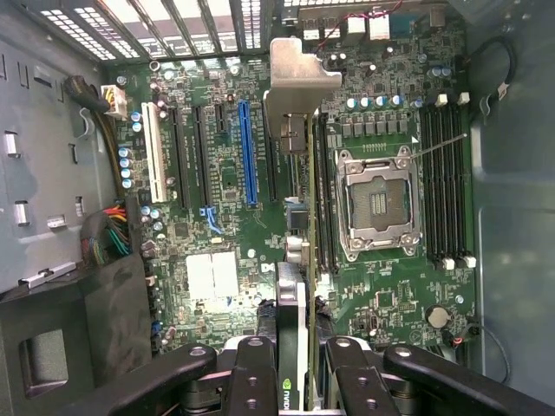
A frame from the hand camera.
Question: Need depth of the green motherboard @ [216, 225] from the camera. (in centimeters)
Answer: 31.2 cm.

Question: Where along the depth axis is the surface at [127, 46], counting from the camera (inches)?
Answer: 10.4 in.

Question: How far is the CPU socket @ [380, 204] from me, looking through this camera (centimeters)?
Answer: 31.4 cm.

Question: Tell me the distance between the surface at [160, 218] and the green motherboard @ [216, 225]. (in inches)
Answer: 2.0 in.

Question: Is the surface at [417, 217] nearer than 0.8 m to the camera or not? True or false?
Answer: True.

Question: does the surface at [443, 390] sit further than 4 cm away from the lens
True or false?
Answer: True.

